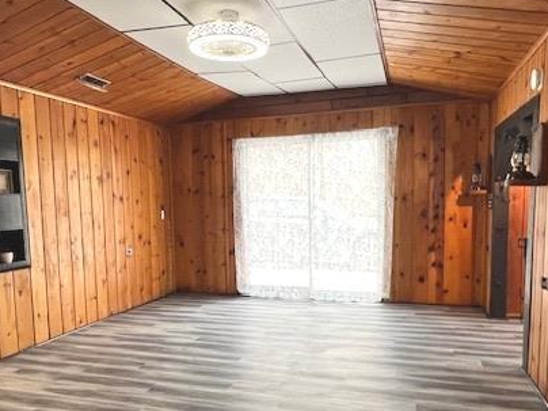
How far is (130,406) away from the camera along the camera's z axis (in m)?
2.78

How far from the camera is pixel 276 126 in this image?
19.2 feet

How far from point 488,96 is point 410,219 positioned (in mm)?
1562

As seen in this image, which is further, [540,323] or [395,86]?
[395,86]

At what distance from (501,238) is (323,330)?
6.81 feet

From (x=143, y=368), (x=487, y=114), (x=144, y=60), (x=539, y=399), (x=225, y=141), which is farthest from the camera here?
(x=225, y=141)

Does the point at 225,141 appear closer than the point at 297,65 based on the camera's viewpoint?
No

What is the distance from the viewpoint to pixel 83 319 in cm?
465

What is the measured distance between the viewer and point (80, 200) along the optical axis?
4.70 meters

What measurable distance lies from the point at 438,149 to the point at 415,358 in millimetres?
2667

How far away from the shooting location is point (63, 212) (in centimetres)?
444

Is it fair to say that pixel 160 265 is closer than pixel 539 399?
No

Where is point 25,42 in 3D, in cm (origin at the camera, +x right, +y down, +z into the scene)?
(-178, -115, 333)

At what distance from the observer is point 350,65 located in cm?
449

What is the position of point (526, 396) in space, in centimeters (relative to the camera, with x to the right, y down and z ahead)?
(162, 123, 279)

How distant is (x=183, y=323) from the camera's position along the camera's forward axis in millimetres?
4692

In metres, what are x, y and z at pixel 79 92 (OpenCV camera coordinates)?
(-1.89, -1.08, 4.48)

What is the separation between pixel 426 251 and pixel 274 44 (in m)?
3.01

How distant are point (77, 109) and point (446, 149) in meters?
4.04

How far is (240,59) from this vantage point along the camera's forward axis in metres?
3.31

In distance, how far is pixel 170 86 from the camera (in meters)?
4.85

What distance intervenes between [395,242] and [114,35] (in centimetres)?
371

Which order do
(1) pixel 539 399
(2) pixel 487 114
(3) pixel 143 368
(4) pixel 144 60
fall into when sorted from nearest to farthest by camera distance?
(1) pixel 539 399
(3) pixel 143 368
(4) pixel 144 60
(2) pixel 487 114
